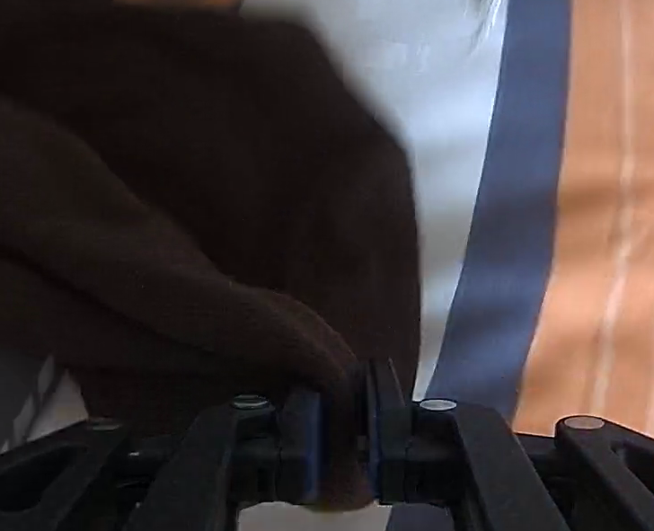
Say which is more distant from the camera: point 641,3 or point 142,62.
Answer:
My answer is point 641,3.
How far off is point 634,185 from whoever took this picture? [m]
Answer:
It's about 0.273 meters away.
Which object has the greater depth, point 357,9 or point 553,301?
Answer:
Point 357,9 is farther.
What's the 3D distance point 553,301 to point 641,3? [m]
Answer:
0.200 meters or so.
How far does point 440,321 lie from the point of view of this shot? [m]
Answer:
Point 440,321 sits about 0.239 meters away.
